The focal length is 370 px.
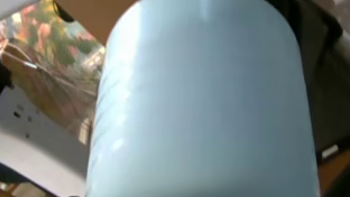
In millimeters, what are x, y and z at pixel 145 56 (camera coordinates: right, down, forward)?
(-7, -11, 93)

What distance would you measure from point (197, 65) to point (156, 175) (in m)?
0.028

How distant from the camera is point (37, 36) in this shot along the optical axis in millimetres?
2799

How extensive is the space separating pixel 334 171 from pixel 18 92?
40.2 cm

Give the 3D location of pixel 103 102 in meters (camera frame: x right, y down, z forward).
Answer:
(-0.019, 0.001, 0.099)

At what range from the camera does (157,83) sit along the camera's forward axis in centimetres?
8.8

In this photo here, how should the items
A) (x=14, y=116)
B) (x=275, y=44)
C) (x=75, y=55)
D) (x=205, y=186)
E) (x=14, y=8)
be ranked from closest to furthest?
(x=205, y=186) → (x=275, y=44) → (x=14, y=8) → (x=14, y=116) → (x=75, y=55)

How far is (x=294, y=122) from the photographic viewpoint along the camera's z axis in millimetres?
88

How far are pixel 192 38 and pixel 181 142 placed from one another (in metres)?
0.027

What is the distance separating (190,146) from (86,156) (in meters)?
0.370

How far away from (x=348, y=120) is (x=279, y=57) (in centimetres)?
45.7

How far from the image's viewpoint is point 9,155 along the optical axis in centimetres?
37.5

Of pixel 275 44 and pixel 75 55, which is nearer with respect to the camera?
pixel 275 44

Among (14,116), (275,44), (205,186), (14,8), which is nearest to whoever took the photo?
(205,186)

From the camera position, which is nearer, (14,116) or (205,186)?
(205,186)

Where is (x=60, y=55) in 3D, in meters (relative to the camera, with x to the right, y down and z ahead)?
(-0.884, -0.337, 2.882)

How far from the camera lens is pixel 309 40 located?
0.166 metres

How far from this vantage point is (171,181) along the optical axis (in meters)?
0.076

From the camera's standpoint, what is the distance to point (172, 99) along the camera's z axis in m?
0.084

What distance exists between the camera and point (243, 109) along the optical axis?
0.270 ft

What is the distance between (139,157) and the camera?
0.265 ft

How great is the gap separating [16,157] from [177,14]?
33.3cm

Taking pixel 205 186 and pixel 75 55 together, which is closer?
pixel 205 186
